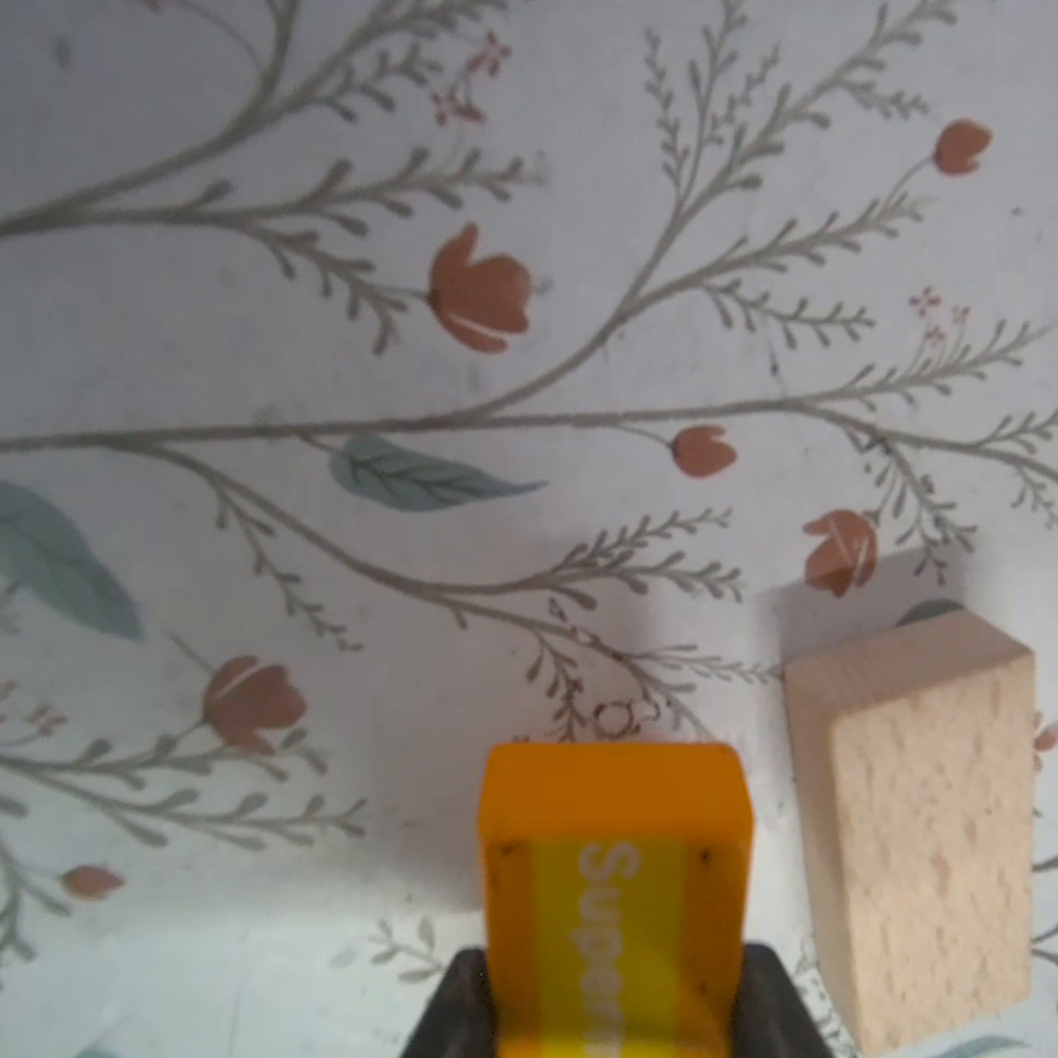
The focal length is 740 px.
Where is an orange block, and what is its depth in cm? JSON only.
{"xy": [609, 944], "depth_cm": 7.9}
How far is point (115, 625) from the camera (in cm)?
8.4
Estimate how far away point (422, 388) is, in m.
0.083
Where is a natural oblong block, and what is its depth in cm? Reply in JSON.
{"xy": [927, 831], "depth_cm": 10.0}
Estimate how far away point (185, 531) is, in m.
0.083
